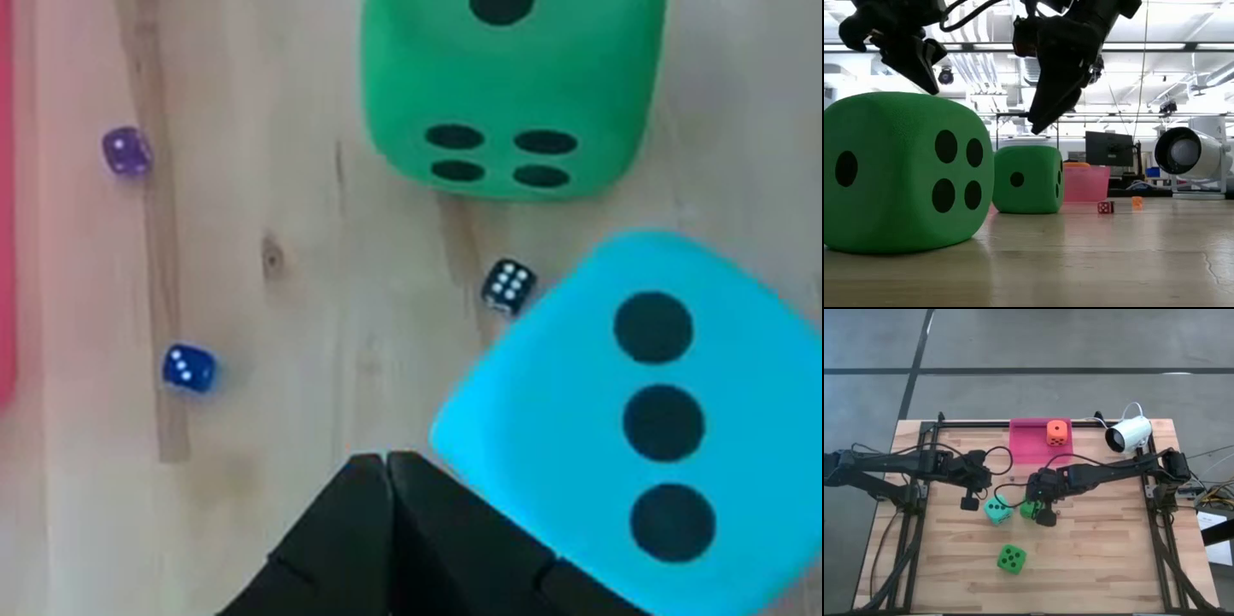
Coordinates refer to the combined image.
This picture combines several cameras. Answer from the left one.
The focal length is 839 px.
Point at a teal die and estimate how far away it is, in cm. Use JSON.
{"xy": [663, 426], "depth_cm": 18.1}
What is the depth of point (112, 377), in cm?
30.2
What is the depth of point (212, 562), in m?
0.279
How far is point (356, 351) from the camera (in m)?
0.283
